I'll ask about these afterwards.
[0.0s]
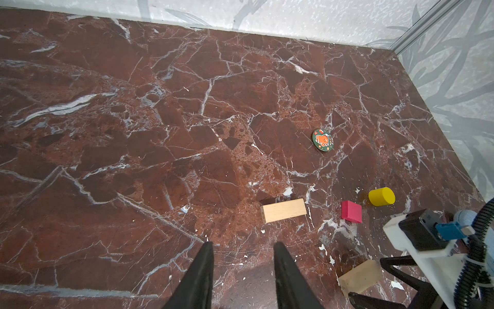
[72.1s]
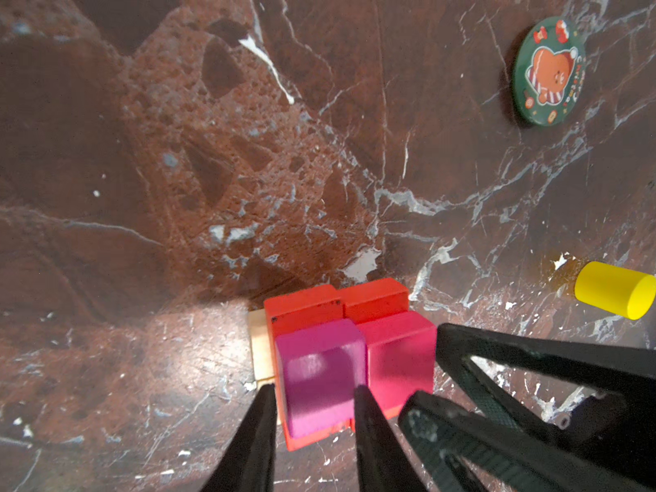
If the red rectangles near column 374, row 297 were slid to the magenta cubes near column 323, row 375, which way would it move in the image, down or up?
Down
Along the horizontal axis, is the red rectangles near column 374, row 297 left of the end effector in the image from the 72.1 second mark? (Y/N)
N
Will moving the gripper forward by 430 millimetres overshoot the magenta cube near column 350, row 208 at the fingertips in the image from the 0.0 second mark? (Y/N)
Y
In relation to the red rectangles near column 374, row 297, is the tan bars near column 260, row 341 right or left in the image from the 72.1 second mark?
Left
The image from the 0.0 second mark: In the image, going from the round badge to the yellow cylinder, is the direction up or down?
Down
